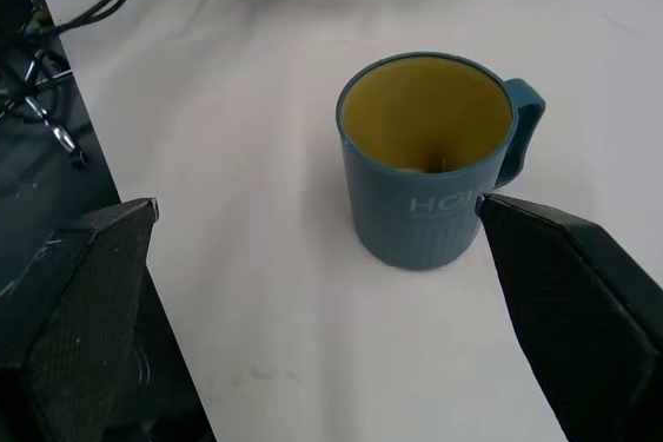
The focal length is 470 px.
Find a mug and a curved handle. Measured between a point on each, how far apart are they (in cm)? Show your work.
Mug: pixel (412, 112), depth ≈ 24.5 cm
Curved handle: pixel (530, 104), depth ≈ 22.2 cm
Difference in the image plane ≈ 5.2 cm
Depth difference = 24.5 − 22.2 = 2.3 cm
Total distance = √(difference in the image plane² + depth difference²) = √(5.2² + 2.3²) = 5.7 cm
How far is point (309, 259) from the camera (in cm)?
27.2
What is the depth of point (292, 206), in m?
0.296
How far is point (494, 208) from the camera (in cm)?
9.6
